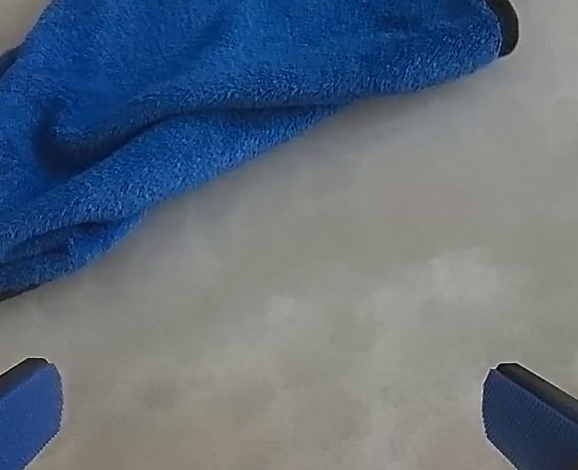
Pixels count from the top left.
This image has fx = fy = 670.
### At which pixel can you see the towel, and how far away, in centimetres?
x=236, y=67, 27.7cm

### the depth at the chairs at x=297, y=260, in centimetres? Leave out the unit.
not in the image

